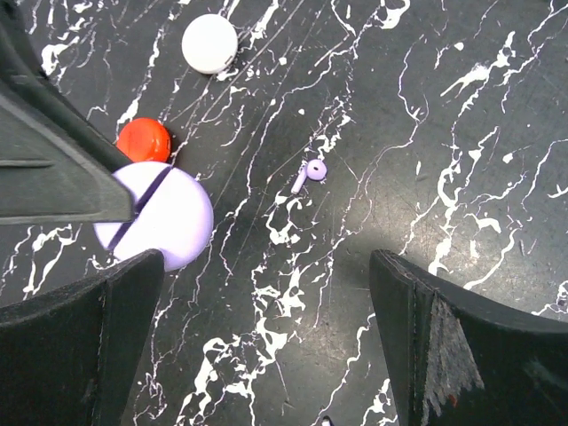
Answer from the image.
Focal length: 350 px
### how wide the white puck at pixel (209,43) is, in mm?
50 mm wide.

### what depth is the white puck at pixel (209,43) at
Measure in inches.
The camera is 11.5 in from the white puck at pixel (209,43).

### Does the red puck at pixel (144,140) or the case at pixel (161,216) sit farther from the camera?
the red puck

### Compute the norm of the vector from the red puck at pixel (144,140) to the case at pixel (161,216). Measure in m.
Around 0.181 m, point to point.

